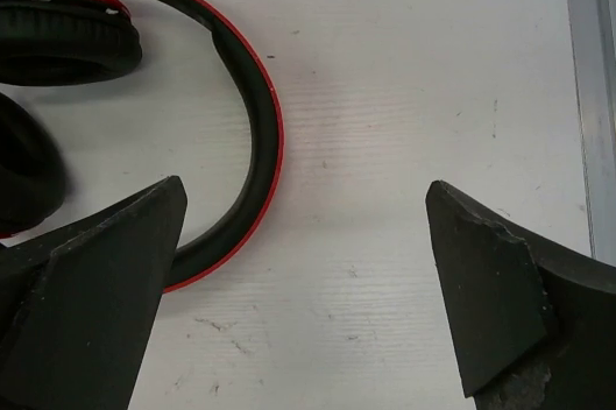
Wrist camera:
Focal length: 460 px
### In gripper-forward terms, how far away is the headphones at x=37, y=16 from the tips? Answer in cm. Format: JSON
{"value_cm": 8.6}

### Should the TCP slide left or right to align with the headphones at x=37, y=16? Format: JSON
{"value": "left"}

